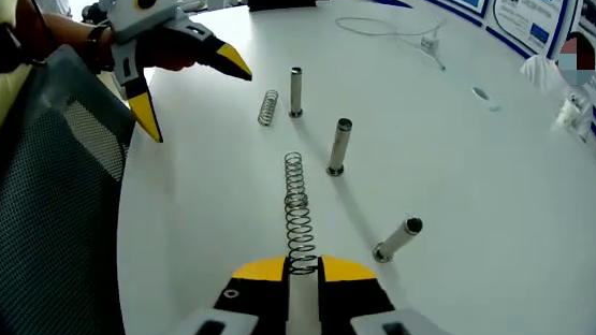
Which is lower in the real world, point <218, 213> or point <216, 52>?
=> point <218, 213>
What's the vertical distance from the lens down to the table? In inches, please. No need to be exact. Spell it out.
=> seven inches
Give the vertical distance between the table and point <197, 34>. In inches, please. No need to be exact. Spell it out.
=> four inches
